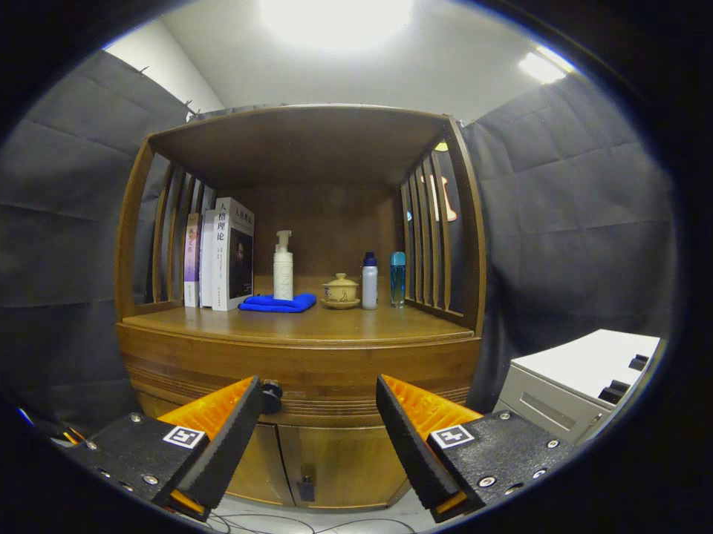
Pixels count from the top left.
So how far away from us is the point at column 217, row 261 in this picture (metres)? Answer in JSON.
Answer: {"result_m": 0.430}
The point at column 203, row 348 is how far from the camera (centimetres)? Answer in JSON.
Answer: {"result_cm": 24.1}
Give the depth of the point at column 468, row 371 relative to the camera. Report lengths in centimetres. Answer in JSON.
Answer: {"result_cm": 27.1}
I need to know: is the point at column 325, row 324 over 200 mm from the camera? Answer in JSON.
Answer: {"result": true}
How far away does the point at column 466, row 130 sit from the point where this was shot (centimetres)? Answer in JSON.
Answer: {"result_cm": 124.0}
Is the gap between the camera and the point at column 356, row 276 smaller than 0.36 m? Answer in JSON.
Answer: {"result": false}
